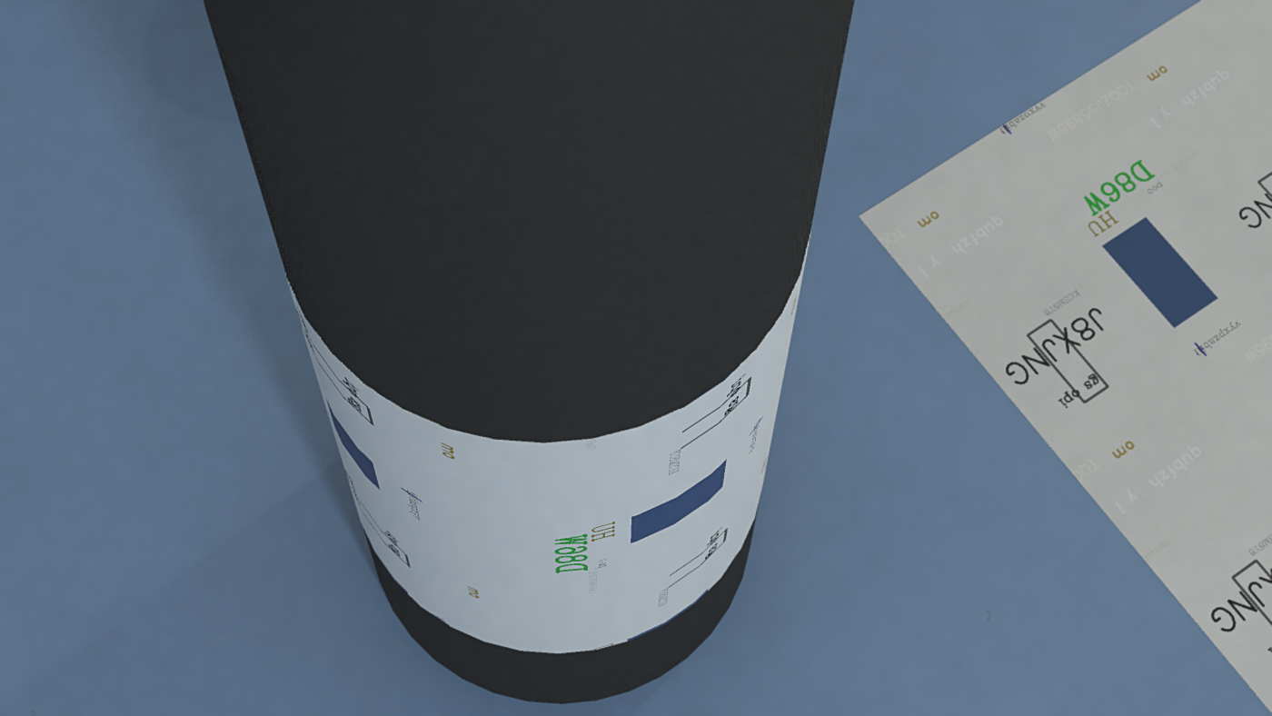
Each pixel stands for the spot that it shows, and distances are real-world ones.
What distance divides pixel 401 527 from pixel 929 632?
0.467 feet

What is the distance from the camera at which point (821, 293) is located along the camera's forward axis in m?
0.516

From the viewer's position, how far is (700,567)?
0.421 m

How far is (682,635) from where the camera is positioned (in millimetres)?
458

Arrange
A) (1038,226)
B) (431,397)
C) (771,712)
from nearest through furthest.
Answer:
1. (431,397)
2. (771,712)
3. (1038,226)

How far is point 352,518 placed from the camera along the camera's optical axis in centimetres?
49.0

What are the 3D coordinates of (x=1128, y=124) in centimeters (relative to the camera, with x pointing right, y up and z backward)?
(12.4, 5.9, -53.6)

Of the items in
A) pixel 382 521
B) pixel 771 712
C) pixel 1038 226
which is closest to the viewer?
pixel 382 521

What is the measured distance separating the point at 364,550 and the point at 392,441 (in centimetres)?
14.0

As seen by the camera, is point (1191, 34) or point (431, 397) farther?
point (1191, 34)

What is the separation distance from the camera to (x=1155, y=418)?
1.650ft

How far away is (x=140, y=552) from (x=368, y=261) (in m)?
0.221

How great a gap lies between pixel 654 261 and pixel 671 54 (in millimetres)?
37

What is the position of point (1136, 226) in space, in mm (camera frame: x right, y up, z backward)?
(123, 32, -524)

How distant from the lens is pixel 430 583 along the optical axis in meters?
0.419

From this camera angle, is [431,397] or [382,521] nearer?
[431,397]

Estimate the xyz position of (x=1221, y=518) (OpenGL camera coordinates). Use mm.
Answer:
(136, -37, -493)

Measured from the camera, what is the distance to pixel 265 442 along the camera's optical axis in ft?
1.632

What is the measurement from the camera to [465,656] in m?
0.456

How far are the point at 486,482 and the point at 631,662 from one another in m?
0.115

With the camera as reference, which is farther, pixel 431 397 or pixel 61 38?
pixel 61 38

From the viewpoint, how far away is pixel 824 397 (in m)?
0.504

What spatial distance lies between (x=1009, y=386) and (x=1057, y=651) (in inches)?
2.56
